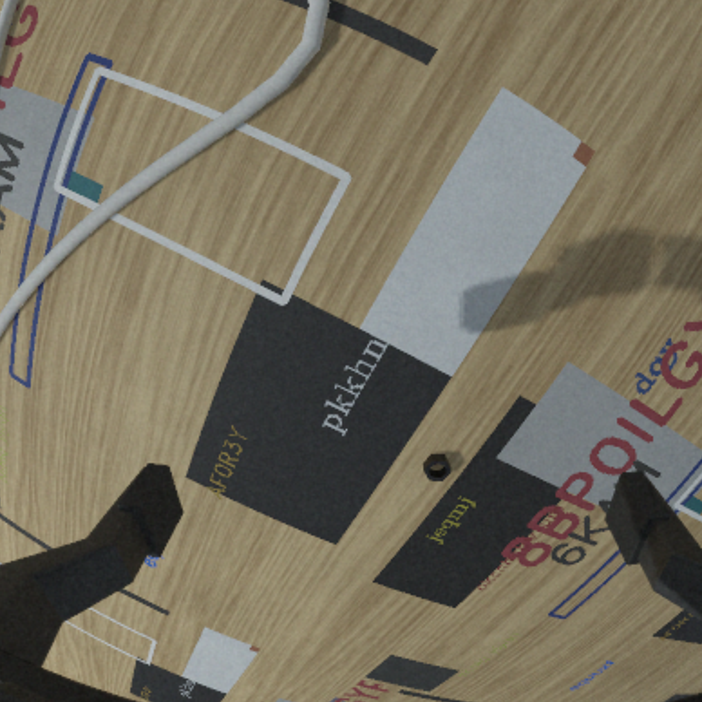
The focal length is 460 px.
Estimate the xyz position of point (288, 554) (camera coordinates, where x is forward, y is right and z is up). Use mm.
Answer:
(201, -31, -96)

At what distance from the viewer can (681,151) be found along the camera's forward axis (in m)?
0.12

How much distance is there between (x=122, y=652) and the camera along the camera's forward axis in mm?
268

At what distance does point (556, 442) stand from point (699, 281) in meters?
0.09

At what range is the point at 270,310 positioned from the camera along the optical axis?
0.16 meters

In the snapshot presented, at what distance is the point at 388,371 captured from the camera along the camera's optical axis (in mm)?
162

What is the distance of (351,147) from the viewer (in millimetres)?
134

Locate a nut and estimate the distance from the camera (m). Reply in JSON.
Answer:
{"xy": [440, 473], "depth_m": 0.173}

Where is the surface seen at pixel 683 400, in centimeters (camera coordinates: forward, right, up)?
(15.4, 13.8, -2.0)

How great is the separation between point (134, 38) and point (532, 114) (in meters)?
0.14

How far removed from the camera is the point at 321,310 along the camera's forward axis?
15.5cm

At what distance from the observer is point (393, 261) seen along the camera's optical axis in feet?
0.48

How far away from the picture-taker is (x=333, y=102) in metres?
0.13
